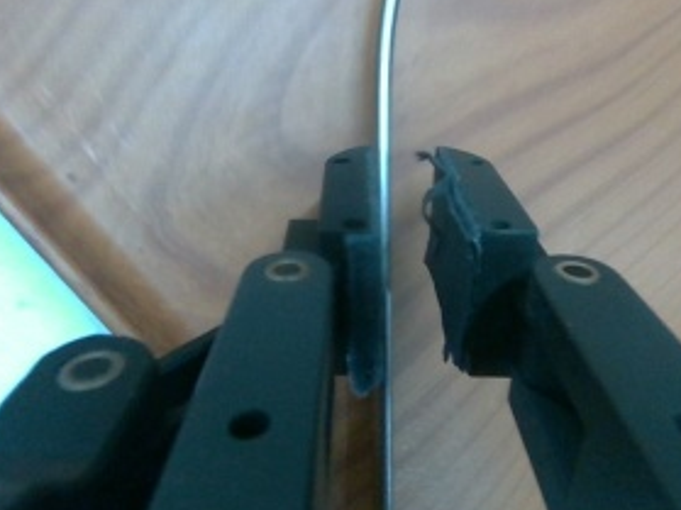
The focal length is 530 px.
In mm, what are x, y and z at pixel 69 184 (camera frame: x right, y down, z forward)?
(-52, -14, 103)

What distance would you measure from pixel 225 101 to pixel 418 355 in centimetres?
6.9

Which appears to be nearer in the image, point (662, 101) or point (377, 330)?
point (377, 330)

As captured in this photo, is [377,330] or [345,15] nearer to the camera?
[377,330]

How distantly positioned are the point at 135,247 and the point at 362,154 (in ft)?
0.159

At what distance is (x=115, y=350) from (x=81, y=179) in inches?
1.99

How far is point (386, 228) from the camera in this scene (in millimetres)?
116

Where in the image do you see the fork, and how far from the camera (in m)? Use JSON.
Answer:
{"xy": [386, 135], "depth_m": 0.115}

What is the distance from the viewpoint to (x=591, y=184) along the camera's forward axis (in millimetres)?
128

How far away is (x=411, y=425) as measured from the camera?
0.121m

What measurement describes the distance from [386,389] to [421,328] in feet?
0.051

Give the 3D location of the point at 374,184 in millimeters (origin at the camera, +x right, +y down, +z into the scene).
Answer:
(6, -13, 94)

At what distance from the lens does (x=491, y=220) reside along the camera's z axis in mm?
80

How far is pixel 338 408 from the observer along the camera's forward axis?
0.117 metres

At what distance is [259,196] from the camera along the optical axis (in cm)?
11.1

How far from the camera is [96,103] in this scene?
4.11 inches

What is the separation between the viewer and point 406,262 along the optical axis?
119mm
